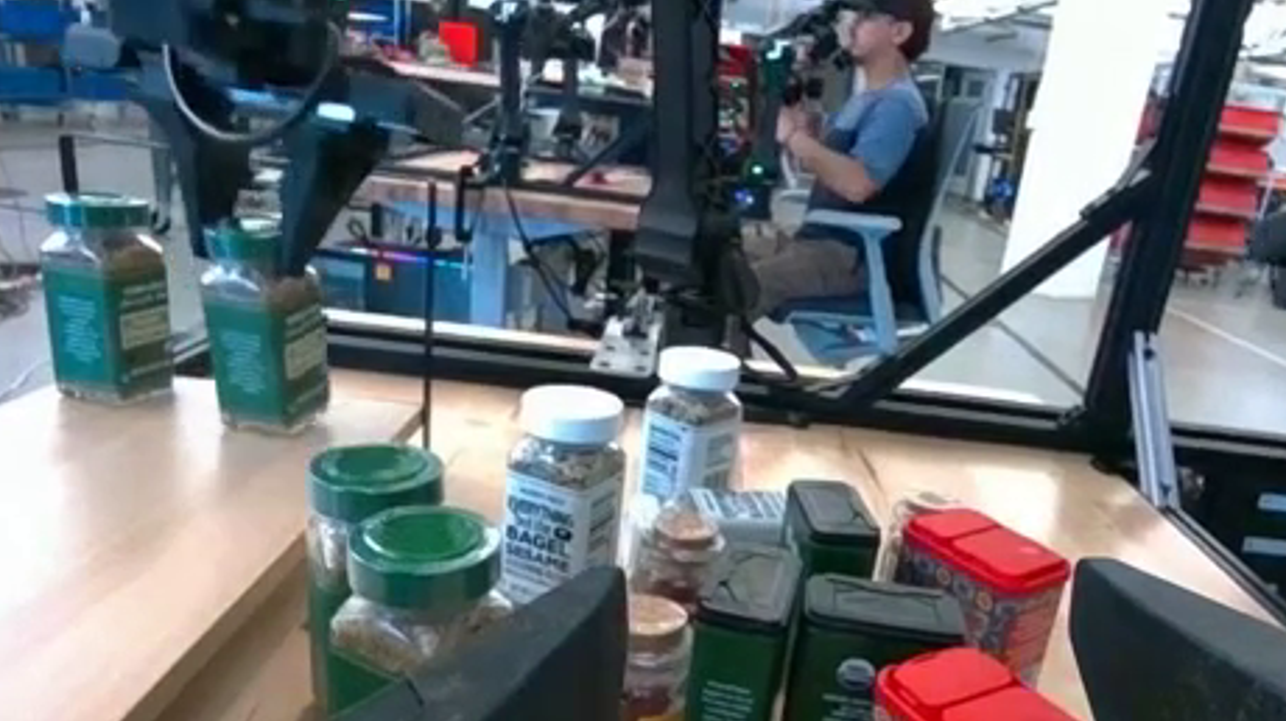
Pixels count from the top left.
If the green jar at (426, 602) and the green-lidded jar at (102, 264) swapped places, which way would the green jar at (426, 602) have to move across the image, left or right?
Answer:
left
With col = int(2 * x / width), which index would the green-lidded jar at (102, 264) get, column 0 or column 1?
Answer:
column 0
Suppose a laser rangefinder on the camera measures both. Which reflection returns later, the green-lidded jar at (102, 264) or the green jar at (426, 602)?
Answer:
the green-lidded jar
